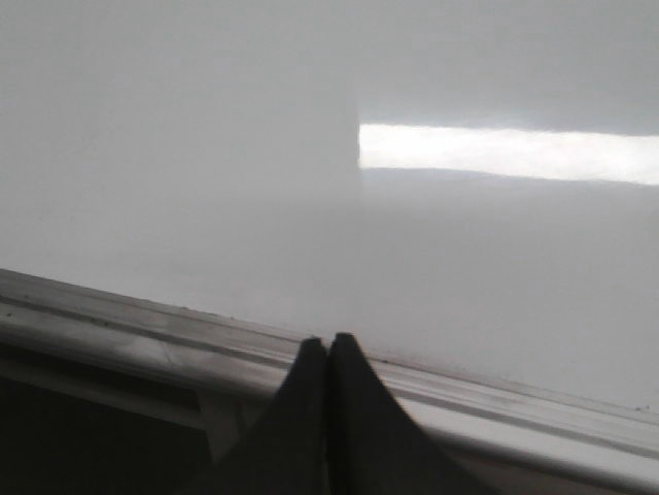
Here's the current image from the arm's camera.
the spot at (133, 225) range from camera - 0.190 meters
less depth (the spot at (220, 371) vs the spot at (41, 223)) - the spot at (220, 371)
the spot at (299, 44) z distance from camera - 0.195 meters
